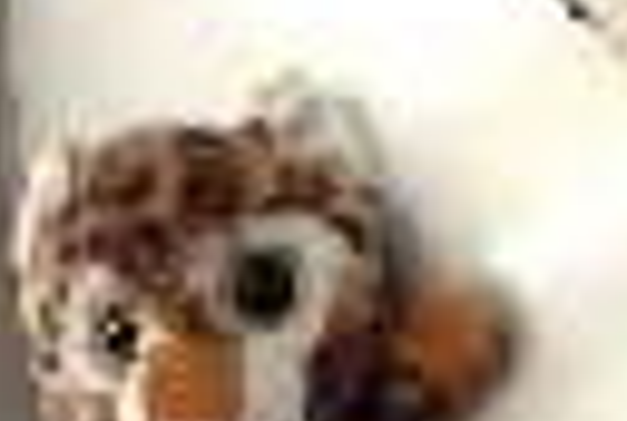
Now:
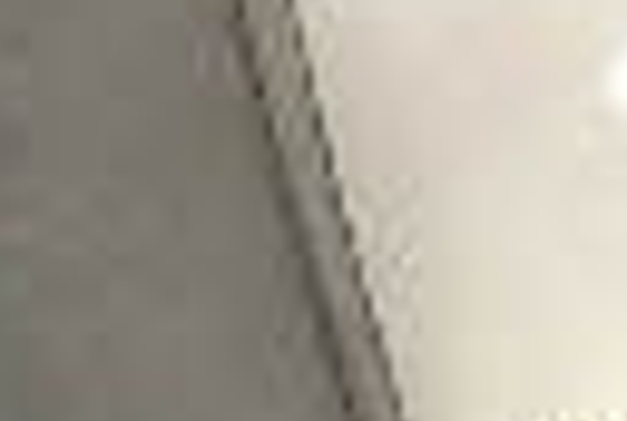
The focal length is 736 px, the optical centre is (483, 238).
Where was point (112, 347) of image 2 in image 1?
out of view
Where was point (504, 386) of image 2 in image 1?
out of view
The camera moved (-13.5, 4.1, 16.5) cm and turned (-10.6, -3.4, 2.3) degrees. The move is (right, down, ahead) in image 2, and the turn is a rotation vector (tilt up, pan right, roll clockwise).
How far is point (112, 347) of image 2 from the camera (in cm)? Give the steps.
Same point in image 1: out of view, so can't triangulate
Depth ≈ 10.4 cm
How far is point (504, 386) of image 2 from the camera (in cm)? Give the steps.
Same point in image 1: out of view, so can't triangulate
Depth ≈ 13.5 cm
